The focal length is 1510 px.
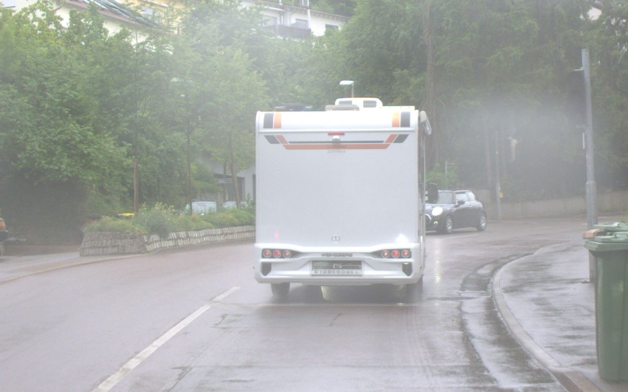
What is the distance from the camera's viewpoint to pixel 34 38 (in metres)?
68.4

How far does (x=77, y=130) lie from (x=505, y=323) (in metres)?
40.5

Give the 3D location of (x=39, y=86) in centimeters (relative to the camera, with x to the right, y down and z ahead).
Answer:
(-1068, -425, 5902)

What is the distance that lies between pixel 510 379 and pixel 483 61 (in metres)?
50.1

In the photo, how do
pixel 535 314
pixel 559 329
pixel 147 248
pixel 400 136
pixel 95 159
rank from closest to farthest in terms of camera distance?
1. pixel 559 329
2. pixel 535 314
3. pixel 400 136
4. pixel 147 248
5. pixel 95 159

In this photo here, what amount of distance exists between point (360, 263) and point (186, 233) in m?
18.4

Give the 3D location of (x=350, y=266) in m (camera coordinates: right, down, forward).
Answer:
(0.49, 0.93, 19.87)

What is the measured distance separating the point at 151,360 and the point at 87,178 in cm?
4482

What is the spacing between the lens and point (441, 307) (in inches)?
771

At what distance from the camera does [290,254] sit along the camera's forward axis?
65.4 feet

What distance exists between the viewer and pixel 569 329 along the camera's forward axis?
16.0m

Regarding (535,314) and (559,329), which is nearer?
(559,329)

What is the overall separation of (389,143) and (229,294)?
3.82 meters

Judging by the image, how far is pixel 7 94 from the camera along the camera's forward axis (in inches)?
2180

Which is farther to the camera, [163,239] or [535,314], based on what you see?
[163,239]

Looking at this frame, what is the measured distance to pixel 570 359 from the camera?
42.5 ft

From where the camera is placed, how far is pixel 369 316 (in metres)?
19.8

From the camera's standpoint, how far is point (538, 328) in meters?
16.0

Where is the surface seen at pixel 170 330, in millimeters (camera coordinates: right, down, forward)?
(-1585, 1474, 16702)

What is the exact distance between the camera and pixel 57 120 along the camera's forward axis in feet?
185

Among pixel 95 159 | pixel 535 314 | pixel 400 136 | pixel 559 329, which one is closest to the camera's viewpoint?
pixel 559 329

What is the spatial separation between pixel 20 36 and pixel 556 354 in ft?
152

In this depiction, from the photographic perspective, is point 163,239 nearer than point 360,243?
No
